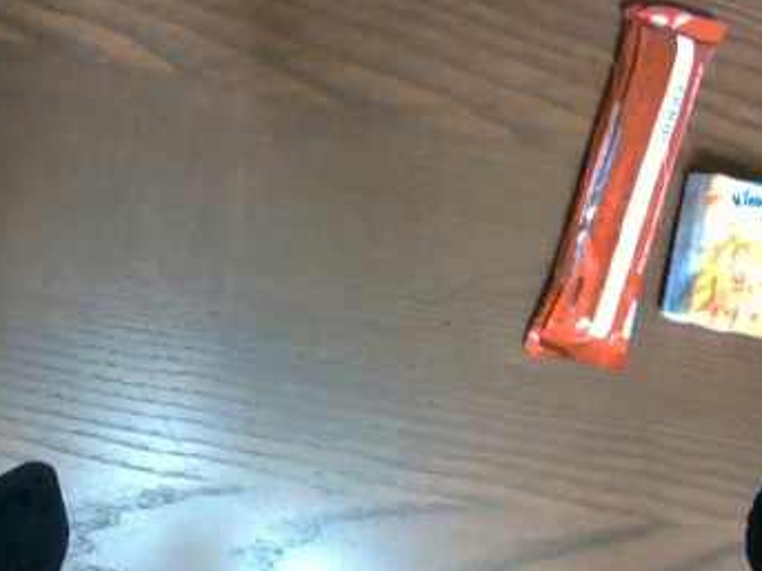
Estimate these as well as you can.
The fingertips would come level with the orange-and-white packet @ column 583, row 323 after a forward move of 22.7 centimetres.
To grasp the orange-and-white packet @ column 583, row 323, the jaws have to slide right.
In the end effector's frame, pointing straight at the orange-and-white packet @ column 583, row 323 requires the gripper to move down.
